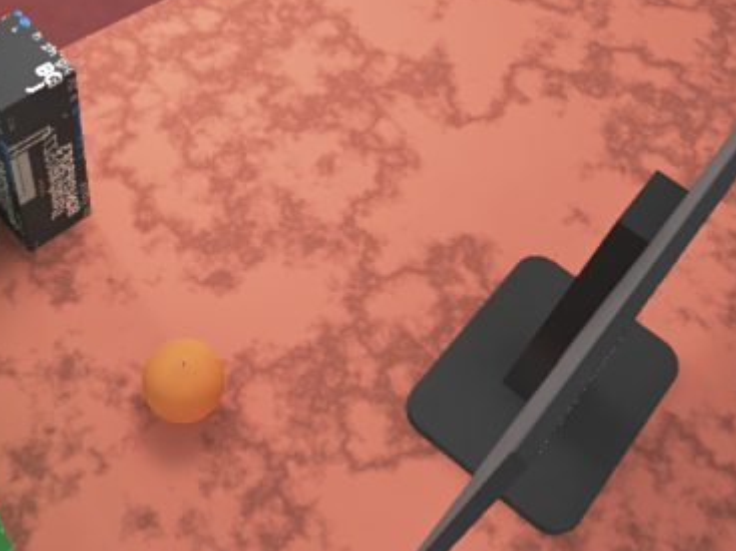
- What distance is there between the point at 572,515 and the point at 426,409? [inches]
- approx. 5.6 inches
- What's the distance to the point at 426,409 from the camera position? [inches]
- approx. 34.6 inches
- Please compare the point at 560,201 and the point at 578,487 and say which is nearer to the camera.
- the point at 578,487
